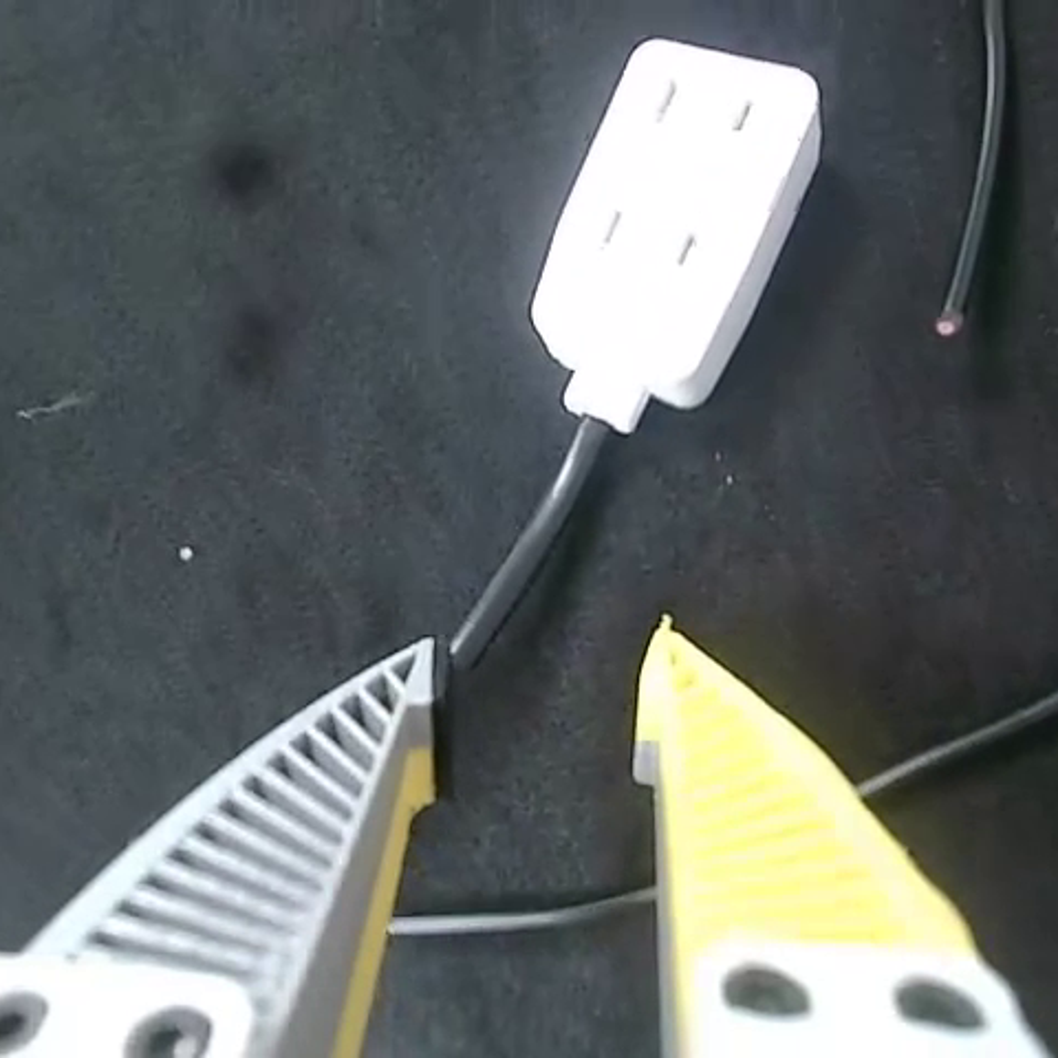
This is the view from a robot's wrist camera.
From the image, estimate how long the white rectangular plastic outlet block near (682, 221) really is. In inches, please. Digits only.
2.3
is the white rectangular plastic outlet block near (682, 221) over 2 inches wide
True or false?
False.
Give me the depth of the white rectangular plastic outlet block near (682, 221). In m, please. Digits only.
0.150
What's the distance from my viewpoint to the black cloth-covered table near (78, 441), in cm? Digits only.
19.8
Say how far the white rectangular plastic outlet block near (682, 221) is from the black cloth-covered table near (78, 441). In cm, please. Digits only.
12.3
